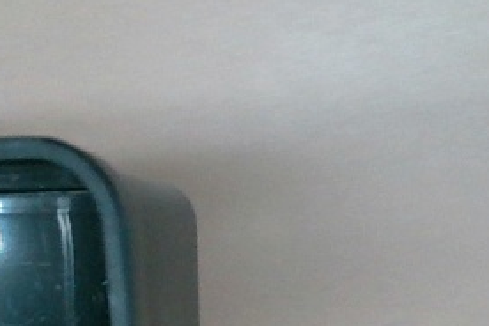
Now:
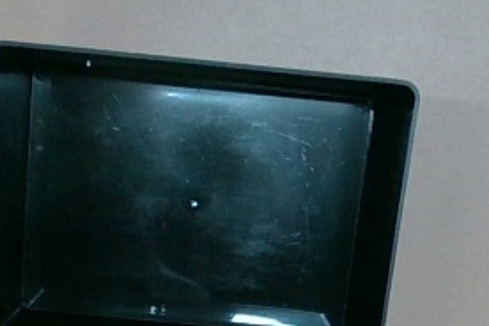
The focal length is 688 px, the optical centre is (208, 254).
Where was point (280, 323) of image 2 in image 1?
out of view
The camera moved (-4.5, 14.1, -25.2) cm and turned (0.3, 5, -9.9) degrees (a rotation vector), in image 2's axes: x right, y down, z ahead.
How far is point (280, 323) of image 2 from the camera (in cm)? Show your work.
Same point in image 1: out of view, so can't triangulate
Depth ≈ 64.2 cm
